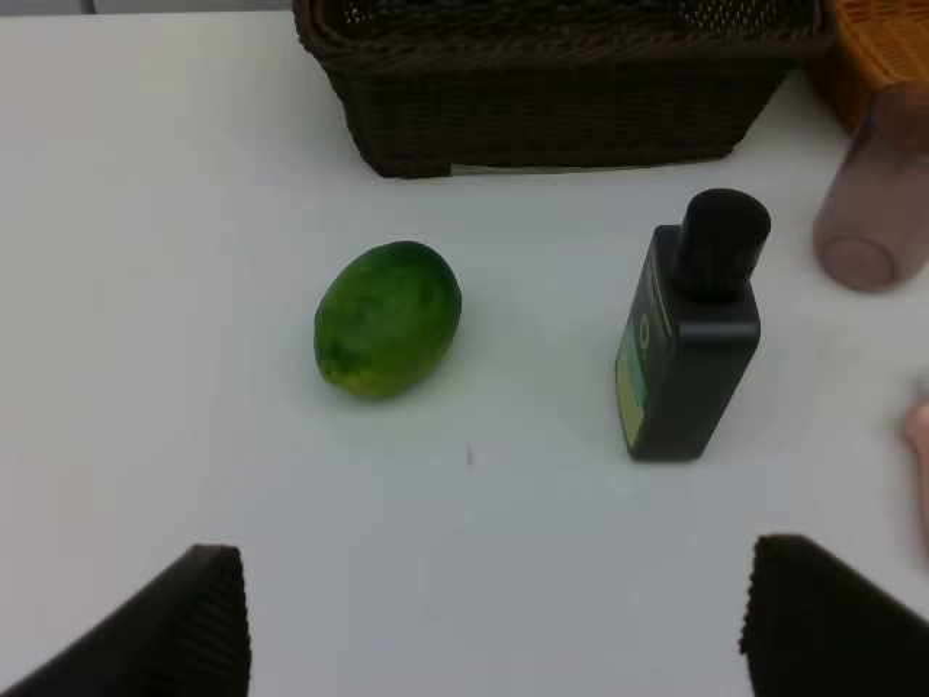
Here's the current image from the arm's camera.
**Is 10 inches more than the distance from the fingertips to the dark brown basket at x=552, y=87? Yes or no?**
no

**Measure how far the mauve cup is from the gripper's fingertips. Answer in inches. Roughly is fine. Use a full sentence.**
Right now, the mauve cup is 16 inches from the gripper tips.

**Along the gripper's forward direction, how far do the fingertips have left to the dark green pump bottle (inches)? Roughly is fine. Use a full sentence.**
Along the gripper's pointing direction, the dark green pump bottle lies ahead of the fingertips by 9 inches.

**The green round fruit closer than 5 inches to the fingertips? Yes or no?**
no

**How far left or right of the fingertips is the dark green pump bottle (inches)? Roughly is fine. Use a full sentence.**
The side-to-side move that centers the gripper on the dark green pump bottle is 3 inches right.

